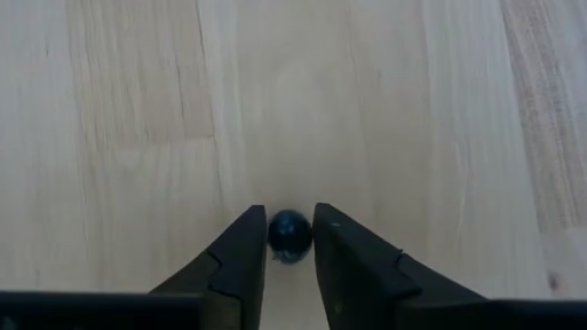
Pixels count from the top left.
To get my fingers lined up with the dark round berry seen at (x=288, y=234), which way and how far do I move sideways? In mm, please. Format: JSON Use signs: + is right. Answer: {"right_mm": 2}
